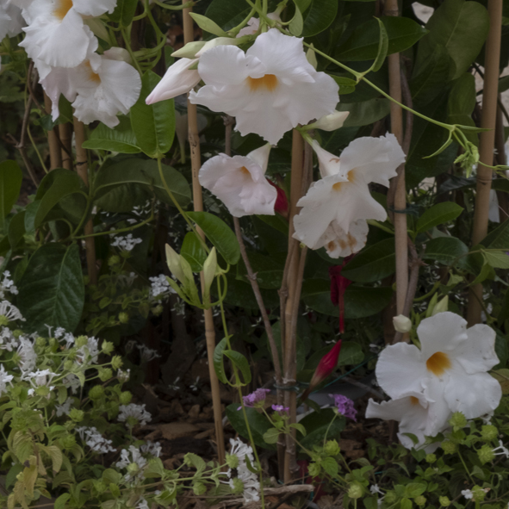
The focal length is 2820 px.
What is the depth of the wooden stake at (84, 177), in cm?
223.5
